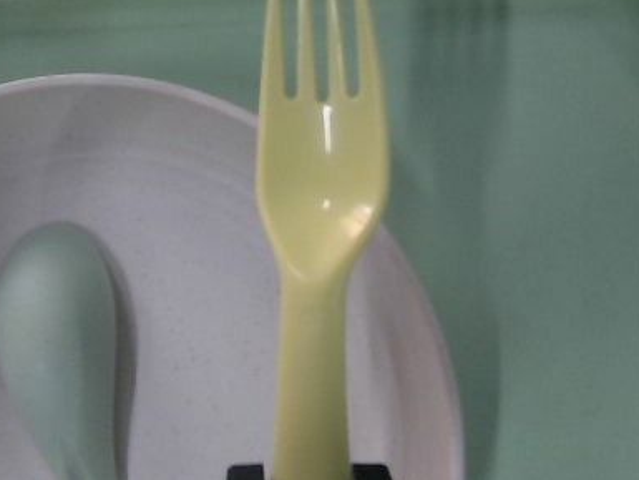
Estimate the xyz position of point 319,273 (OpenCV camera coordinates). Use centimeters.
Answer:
(0.0, 0.7, 16.1)

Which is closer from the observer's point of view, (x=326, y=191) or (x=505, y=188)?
(x=326, y=191)

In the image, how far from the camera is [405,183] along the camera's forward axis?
22.1cm

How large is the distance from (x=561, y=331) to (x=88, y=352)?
0.431 ft

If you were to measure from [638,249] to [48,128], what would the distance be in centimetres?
16.5

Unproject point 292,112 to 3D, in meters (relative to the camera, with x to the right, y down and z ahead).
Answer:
(-0.006, -0.030, 0.179)

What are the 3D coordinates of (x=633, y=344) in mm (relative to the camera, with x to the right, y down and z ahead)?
(86, 29, 220)

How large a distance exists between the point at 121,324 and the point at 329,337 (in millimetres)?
84

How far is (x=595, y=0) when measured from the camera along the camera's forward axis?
21.8 centimetres

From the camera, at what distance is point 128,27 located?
0.731ft

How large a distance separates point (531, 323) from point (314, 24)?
101 millimetres

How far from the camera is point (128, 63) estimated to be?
0.731 ft

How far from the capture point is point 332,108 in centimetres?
18.0

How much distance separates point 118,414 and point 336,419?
0.296 feet

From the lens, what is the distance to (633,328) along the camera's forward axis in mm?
220

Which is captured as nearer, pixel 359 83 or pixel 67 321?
pixel 359 83

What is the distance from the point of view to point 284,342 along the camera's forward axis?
0.160 meters

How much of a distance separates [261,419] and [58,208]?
8.4 centimetres

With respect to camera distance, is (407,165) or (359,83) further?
(407,165)

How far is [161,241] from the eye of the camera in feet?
0.711

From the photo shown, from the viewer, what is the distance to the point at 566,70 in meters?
0.220
